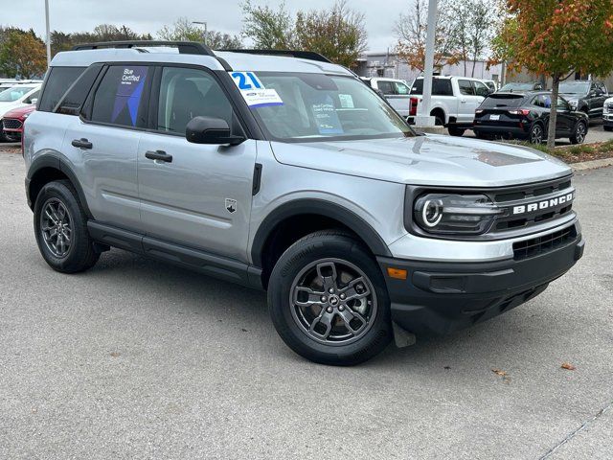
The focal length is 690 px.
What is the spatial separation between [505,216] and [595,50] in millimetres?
11825

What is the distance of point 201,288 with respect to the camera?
5711 mm

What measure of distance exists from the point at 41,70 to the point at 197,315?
5210cm

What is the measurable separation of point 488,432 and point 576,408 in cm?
60

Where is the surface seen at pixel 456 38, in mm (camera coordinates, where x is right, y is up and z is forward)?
(9254, 11797, 42562)

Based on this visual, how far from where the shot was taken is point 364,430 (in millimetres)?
3357

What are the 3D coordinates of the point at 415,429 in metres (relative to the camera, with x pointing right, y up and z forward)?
(0.53, -0.98, 3.37)

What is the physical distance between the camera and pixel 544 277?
3.94m

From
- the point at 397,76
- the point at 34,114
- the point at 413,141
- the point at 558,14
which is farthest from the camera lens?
the point at 397,76

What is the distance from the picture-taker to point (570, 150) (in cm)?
1545

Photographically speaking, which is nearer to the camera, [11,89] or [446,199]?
[446,199]

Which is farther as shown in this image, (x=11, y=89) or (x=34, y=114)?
(x=11, y=89)

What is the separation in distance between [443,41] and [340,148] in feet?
134

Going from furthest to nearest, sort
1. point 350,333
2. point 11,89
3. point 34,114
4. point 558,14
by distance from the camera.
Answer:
point 11,89 → point 558,14 → point 34,114 → point 350,333

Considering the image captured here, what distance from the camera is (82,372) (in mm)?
3992

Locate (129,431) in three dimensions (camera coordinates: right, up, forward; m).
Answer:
(-0.85, -0.97, 3.32)

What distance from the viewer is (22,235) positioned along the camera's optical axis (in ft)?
25.0

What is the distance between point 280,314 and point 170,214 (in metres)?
1.23

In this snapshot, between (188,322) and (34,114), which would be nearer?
(188,322)

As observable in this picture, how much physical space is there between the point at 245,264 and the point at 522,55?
11.9 m

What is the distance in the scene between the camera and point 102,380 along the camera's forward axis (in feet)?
12.7

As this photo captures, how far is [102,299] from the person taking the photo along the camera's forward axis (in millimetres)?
5402

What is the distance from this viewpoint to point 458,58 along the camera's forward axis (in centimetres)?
4284
